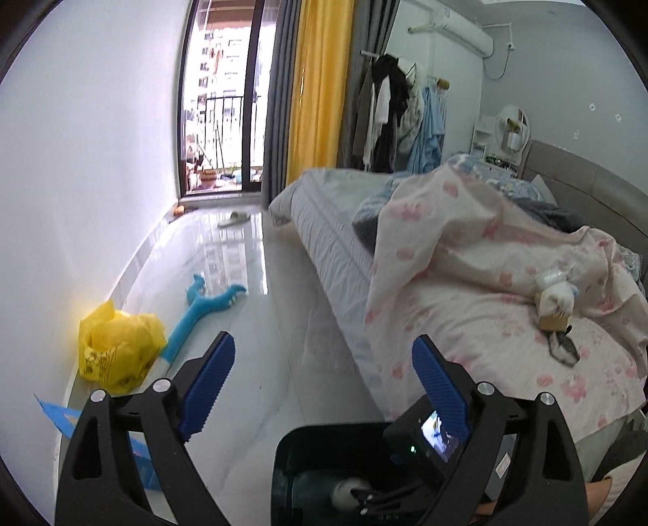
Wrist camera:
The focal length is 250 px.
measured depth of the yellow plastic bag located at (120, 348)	50cm.
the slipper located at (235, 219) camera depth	163cm.
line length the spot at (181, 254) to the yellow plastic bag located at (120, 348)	82cm.
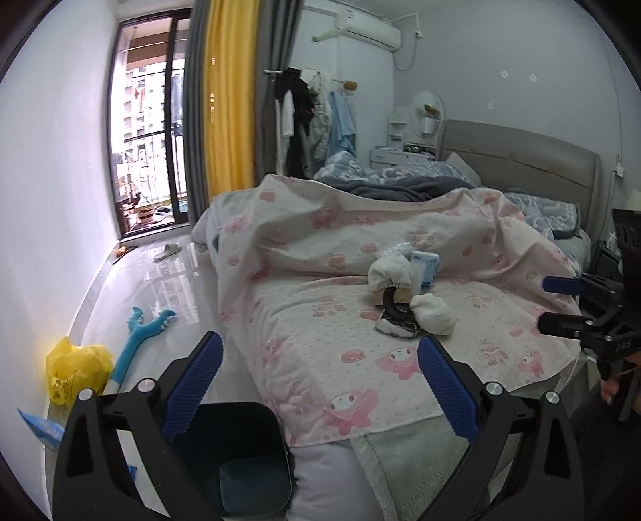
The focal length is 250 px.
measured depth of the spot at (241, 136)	174cm.
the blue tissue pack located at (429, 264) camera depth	42cm.
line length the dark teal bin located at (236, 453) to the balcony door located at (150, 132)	317cm.
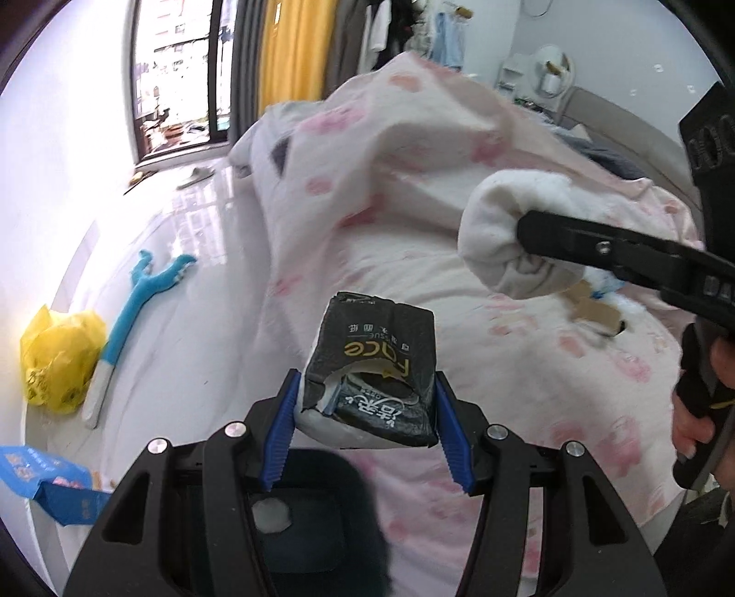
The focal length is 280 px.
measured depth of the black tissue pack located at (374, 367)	11cm.
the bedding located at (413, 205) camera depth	26cm.
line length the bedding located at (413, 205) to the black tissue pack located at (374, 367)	20cm.
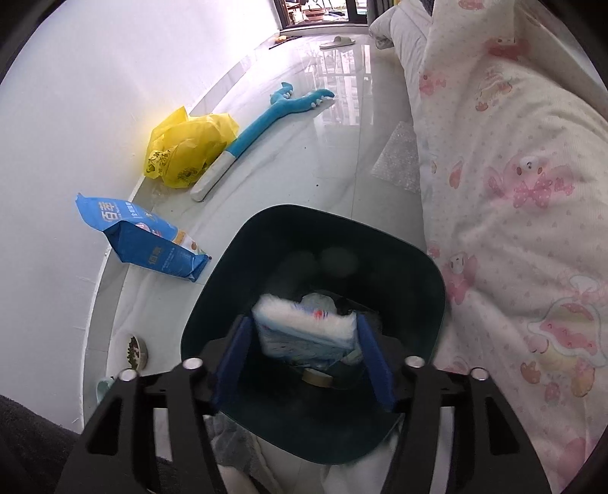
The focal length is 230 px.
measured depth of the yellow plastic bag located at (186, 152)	59cm.
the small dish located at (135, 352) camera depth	51cm.
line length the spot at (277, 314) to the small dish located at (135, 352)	68cm.
